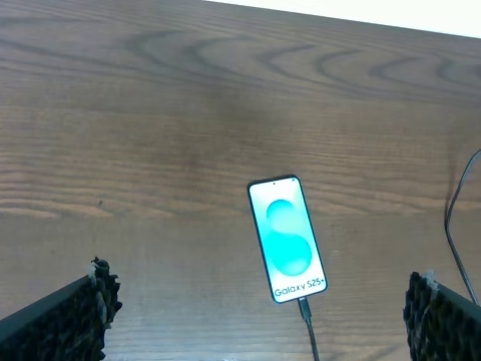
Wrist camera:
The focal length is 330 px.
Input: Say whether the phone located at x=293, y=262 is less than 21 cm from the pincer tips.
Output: No.
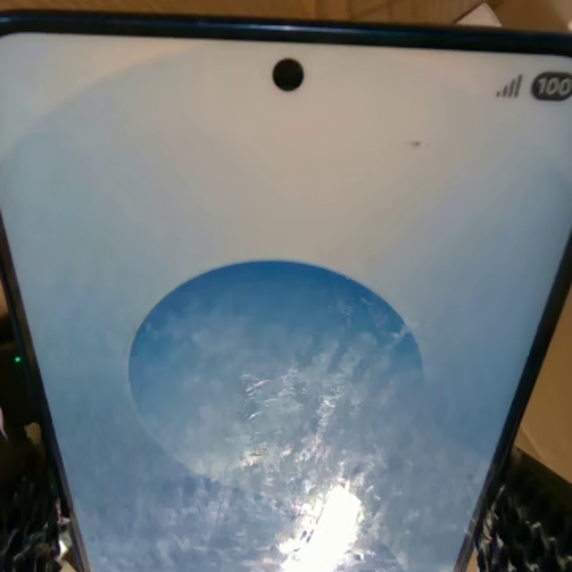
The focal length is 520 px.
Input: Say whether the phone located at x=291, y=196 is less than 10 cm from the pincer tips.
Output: Yes.
